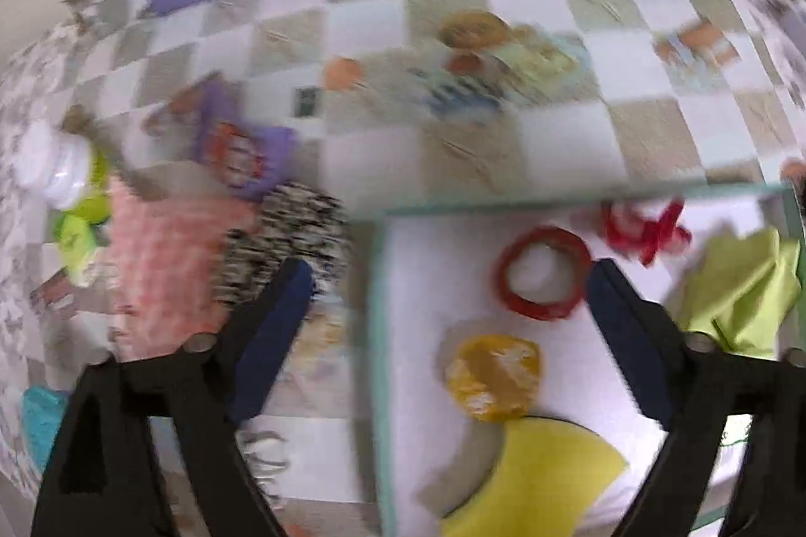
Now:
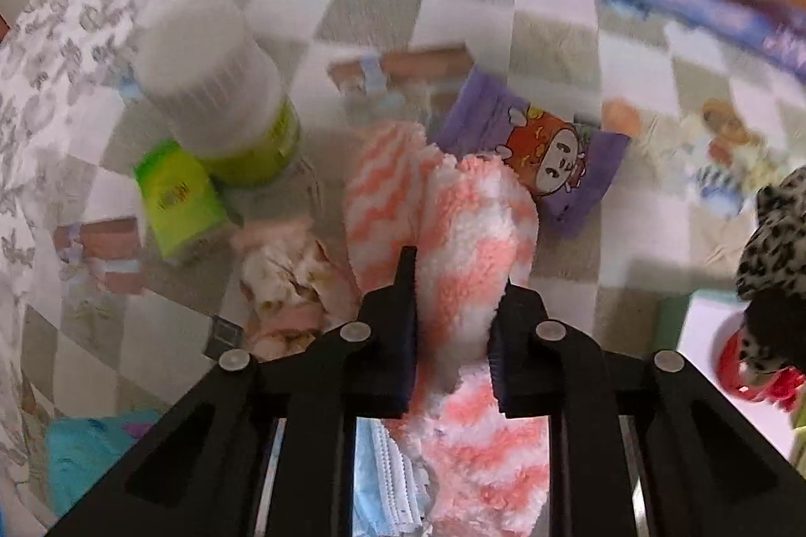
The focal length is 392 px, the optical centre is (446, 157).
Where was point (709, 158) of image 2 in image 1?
[448, 74]
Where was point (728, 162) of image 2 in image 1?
[477, 69]
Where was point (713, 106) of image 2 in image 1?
[454, 21]
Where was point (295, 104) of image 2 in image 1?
[127, 157]
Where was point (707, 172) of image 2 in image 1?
[446, 89]
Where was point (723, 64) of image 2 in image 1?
out of view
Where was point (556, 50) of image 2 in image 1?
[286, 40]
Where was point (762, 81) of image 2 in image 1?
out of view
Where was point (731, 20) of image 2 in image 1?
out of view
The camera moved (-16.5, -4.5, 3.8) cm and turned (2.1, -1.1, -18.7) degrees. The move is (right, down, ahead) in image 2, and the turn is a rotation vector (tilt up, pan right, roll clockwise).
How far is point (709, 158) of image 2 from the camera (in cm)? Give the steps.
In image 1: (448, 74)
Lens distortion: too large to triangulate
Depth by eye ~ 23.5 cm
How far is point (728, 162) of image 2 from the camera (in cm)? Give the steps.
In image 1: (477, 69)
Lens distortion: too large to triangulate
Depth by eye ~ 23.6 cm
